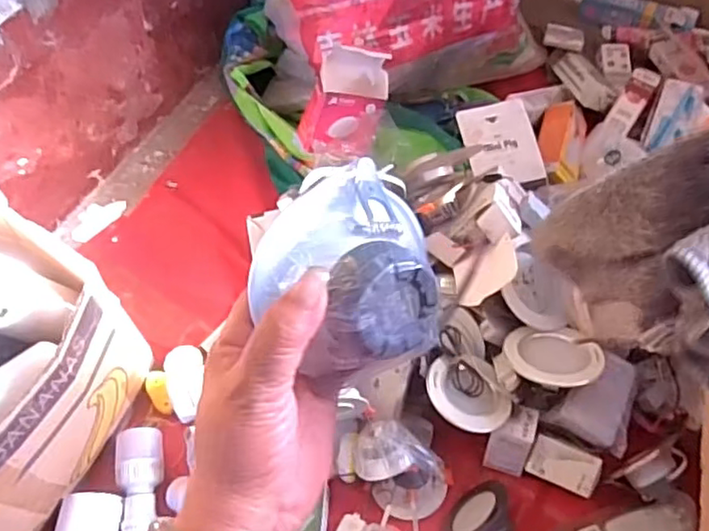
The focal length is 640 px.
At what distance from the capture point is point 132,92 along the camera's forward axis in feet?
3.556

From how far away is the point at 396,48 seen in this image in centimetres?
99.2

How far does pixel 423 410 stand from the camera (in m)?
0.851

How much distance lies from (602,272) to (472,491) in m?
0.484

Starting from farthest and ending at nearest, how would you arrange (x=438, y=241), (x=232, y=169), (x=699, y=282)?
(x=232, y=169) > (x=438, y=241) > (x=699, y=282)

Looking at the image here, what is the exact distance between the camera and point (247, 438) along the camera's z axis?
0.267m

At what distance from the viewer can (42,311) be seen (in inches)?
28.13

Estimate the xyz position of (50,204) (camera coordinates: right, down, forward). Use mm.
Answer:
(-484, -97, 1015)

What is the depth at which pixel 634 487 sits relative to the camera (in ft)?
2.568

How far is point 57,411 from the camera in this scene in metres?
0.669

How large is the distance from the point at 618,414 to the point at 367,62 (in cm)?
60.8

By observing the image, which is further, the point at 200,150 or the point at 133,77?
the point at 200,150

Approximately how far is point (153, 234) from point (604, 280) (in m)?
0.849

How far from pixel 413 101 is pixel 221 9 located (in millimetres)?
408

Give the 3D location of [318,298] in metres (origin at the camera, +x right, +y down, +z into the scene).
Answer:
(-0.015, 0.014, 0.271)

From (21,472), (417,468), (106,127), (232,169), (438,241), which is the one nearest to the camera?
(21,472)

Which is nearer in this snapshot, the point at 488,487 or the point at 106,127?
the point at 488,487

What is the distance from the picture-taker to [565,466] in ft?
2.558

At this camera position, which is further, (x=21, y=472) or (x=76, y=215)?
(x=76, y=215)

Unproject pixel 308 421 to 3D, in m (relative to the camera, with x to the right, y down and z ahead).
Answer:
(-0.023, 0.077, 0.316)

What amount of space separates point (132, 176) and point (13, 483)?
2.003 feet

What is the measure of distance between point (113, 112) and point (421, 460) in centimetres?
74.9

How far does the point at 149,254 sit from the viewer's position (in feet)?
3.451
